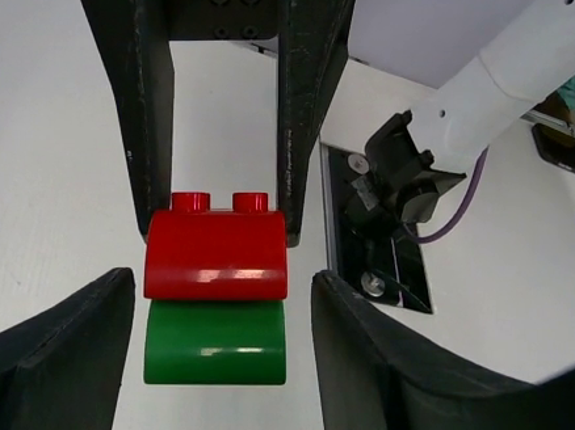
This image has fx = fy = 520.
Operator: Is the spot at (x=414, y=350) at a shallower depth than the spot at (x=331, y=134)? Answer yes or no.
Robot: Yes
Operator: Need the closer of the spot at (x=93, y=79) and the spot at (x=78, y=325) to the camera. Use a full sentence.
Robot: Out of the spot at (x=93, y=79) and the spot at (x=78, y=325), closest to the camera is the spot at (x=78, y=325).
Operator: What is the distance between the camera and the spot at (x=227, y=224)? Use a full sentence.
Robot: From the viewpoint of this photo, the spot at (x=227, y=224) is 11.8 cm away.
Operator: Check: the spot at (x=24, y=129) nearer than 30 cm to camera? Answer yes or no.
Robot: No
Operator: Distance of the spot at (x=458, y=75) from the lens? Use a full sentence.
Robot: From the viewpoint of this photo, the spot at (x=458, y=75) is 44.8 cm away.
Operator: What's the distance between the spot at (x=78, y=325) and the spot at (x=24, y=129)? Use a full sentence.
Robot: The distance separating the spot at (x=78, y=325) and the spot at (x=24, y=129) is roughly 43.6 cm.
